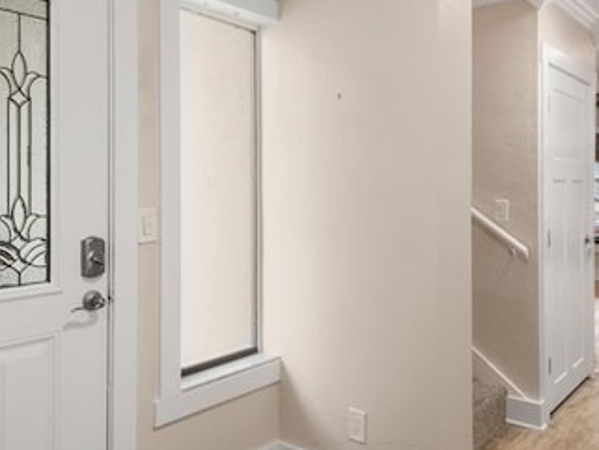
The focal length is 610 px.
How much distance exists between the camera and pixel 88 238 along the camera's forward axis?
78.3 inches

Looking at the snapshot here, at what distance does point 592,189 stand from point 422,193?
2.35 meters

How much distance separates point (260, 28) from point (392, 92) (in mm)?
737

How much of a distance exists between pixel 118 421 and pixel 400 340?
105 centimetres

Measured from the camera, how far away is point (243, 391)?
2542 millimetres

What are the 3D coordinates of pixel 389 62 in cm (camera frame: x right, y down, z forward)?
(34, -61, 228)

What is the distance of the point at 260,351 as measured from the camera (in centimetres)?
275

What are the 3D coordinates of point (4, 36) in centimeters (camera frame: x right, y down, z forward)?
(-86, -55, 179)

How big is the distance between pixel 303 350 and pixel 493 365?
1359 millimetres

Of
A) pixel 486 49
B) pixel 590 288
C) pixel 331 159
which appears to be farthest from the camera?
pixel 590 288

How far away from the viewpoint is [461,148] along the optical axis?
2304 millimetres

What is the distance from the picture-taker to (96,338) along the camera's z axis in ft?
6.68

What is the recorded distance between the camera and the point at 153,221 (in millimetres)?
2181

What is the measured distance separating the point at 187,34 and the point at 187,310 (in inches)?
43.5

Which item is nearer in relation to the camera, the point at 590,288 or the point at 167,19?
the point at 167,19

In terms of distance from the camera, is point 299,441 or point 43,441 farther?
point 299,441

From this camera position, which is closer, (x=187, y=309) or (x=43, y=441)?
(x=43, y=441)

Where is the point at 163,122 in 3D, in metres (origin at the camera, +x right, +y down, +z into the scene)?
(-0.49, -0.37, 2.19)

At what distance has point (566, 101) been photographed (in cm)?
353

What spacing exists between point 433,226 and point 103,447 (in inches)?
53.7

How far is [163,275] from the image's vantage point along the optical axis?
2.23 meters

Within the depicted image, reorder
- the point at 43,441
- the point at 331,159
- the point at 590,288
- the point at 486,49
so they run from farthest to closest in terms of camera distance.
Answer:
the point at 590,288, the point at 486,49, the point at 331,159, the point at 43,441

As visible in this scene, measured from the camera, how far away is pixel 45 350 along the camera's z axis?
1916 millimetres
